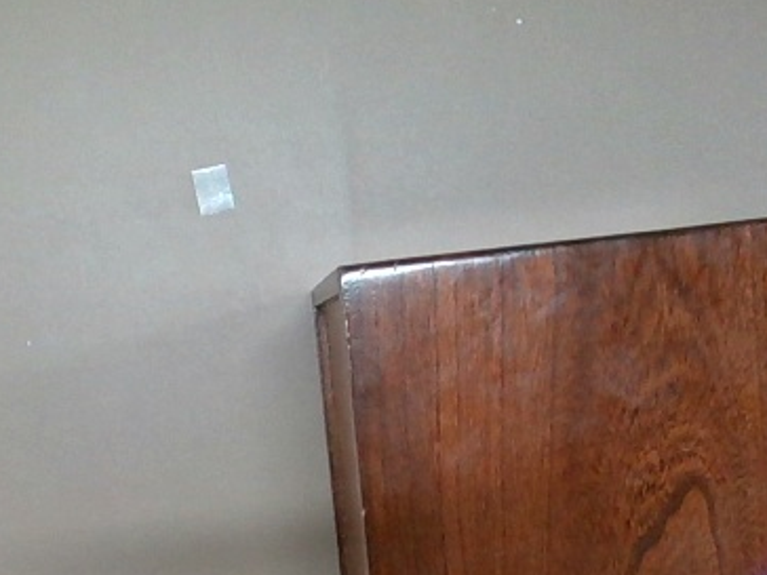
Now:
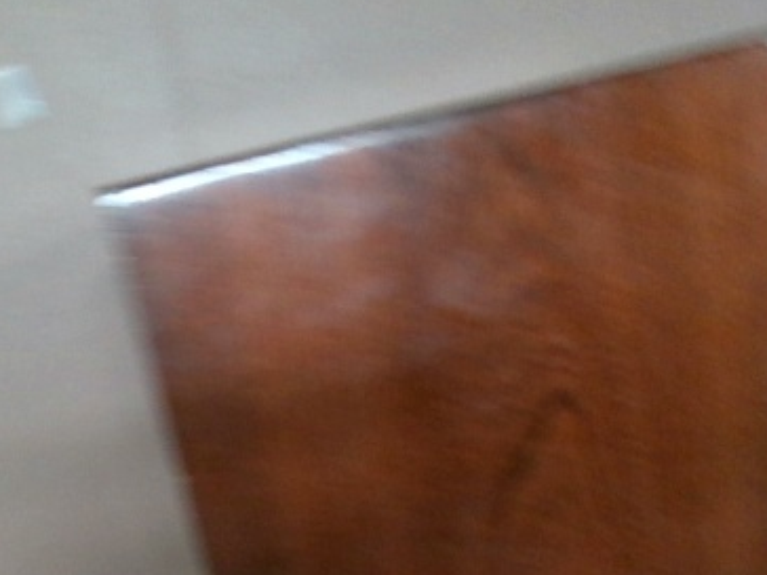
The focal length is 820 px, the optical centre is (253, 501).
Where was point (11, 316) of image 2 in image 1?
[181, 372]
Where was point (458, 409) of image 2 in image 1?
[605, 480]
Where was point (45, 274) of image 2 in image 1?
[216, 339]
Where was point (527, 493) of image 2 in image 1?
[657, 561]
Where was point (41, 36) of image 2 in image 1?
[246, 144]
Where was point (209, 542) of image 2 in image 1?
[378, 570]
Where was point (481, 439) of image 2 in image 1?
[622, 508]
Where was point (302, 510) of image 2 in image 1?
[461, 552]
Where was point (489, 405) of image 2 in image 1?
[632, 480]
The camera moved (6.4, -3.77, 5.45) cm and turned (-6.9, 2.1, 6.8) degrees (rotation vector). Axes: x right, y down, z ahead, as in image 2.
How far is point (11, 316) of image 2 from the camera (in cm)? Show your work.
Same point in image 1: (181, 372)
Lens distortion: small
Corrected for the turn = (181, 372) rotated by (6.9, -2.1, -6.8) degrees = (127, 279)
Parallax in x = 127 - 11 = 116 px
Pixels from centre = 127 - 253 = -126 px
Depth = (focal length * move right - pixels from centre * move ahead) / parallax = (820 * 6.4 - (-126) * 5.45) / 116 = (5248 - (-686.7)) / 116 = 5934.7 / 116 = 51.2 cm
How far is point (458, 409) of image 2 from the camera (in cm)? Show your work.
Same point in image 1: (605, 480)
Lens distortion: small
Corrected for the turn = (605, 480) rotated by (6.9, -2.1, -6.8) degrees = (564, 342)
Parallax in x = 564 - 458 = 106 px
Pixels from centre = 564 - 253 = 311 px
Depth = (focal length * move right - pixels from centre * move ahead) / parallax = (820 * 6.4 - 311 * 5.45) / 106 = (5248 - 1694.95) / 106 = 3553.05 / 106 = 33.5 cm
